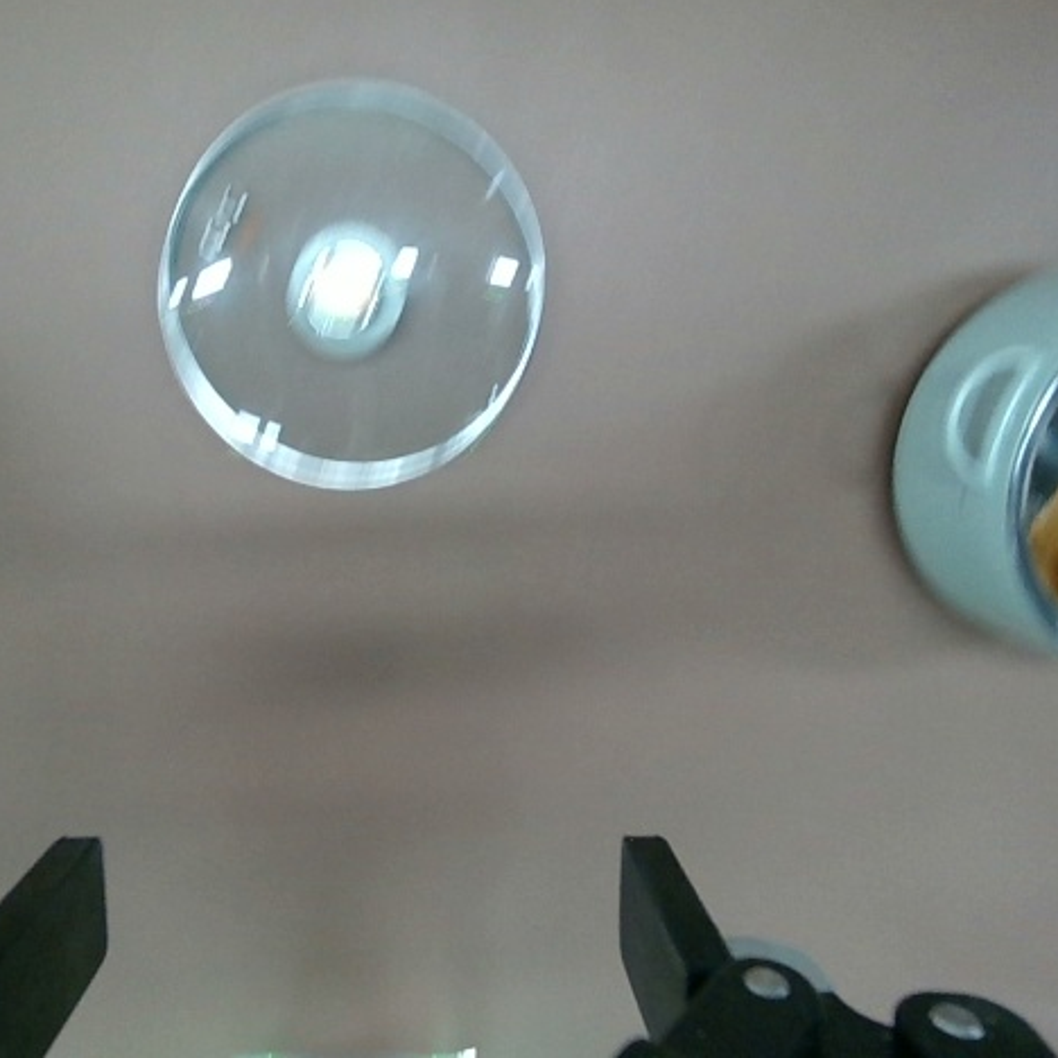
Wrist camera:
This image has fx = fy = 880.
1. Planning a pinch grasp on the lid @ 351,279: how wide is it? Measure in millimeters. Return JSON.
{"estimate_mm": 241}
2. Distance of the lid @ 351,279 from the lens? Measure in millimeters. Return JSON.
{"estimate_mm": 557}
